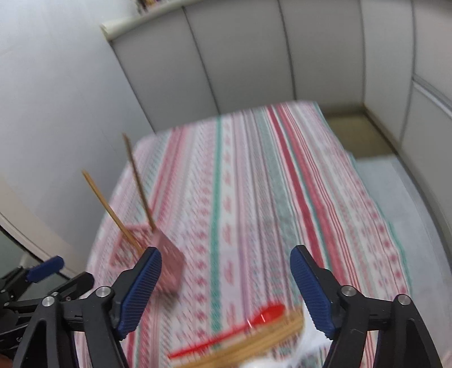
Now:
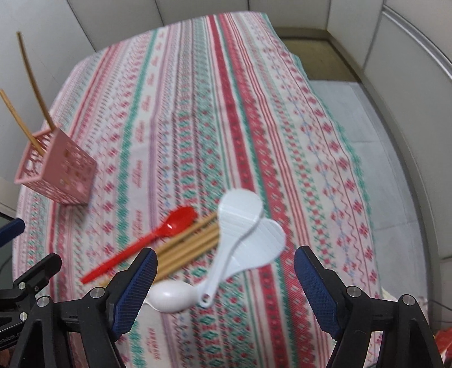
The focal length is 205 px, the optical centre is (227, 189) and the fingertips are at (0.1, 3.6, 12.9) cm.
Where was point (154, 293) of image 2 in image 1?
[246, 367]
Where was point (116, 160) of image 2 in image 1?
[206, 257]
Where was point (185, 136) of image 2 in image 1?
[270, 242]
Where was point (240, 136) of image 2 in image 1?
[317, 243]
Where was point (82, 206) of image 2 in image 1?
[172, 295]
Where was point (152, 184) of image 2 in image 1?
[244, 284]
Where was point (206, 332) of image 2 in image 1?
out of view
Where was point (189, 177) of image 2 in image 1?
[277, 278]
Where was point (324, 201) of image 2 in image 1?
[379, 290]
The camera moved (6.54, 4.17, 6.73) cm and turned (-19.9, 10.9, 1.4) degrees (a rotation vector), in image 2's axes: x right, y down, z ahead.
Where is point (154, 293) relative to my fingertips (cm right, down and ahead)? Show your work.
Same point in image 1: (246, 367)
Lens distortion: too large to triangulate
Estimated depth: about 19.0 cm
Right of the camera: about -7.8 cm
Down from the camera: about 11.2 cm
Offset = (right, down, depth) - fingertips = (-7.8, 11.2, 19.0) - (0.1, 3.6, 12.9) = (-7.9, 7.6, 6.1) cm
Would the fingertips close on that exact spot? no
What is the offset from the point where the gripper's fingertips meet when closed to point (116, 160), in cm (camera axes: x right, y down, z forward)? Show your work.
Same point in image 1: (206, 257)
Lens distortion: too large to triangulate
Estimated depth: about 26.9 cm
Right of the camera: about -16.4 cm
Down from the camera: about -4.3 cm
Offset = (right, down, depth) - fingertips = (-16.4, -4.3, 26.9) - (0.1, 3.6, 12.9) = (-16.5, -7.9, 14.0) cm
Would the fingertips close on that exact spot? no
